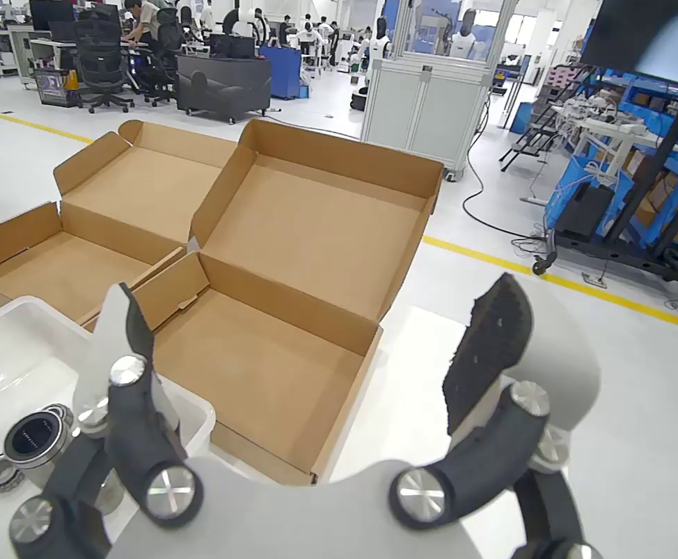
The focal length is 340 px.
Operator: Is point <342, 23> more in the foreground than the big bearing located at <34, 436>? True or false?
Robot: false
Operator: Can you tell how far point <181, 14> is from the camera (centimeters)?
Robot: Somewhere near 302.9 centimeters.
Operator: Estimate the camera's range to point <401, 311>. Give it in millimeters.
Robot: 568 millimeters, roughly.
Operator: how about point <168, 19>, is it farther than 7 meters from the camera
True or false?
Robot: false
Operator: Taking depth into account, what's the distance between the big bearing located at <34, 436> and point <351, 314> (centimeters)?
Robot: Roughly 36.3 centimeters.
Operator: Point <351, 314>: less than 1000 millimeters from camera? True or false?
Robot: true
